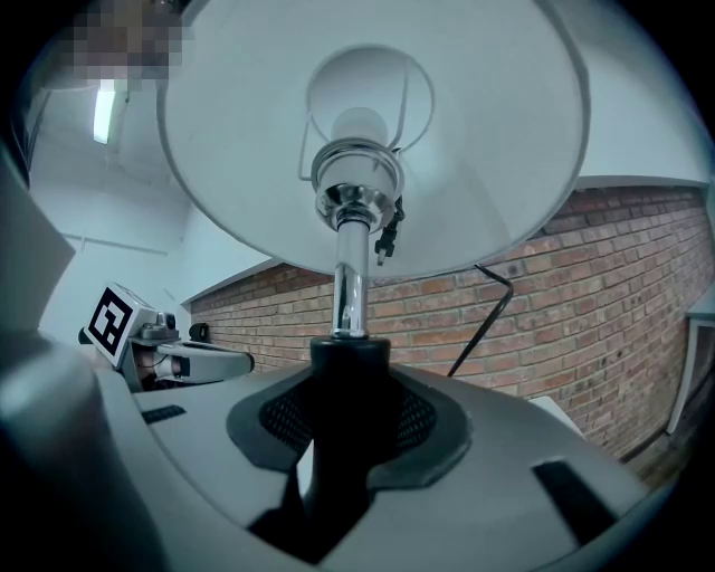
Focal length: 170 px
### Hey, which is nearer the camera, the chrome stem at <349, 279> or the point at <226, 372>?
the chrome stem at <349, 279>

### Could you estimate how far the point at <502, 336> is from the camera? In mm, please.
433 mm

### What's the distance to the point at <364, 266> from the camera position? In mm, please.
89 mm

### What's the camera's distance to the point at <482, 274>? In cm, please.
48.0 cm

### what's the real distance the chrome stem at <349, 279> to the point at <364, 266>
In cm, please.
1.1 cm

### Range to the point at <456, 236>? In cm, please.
13.4 cm

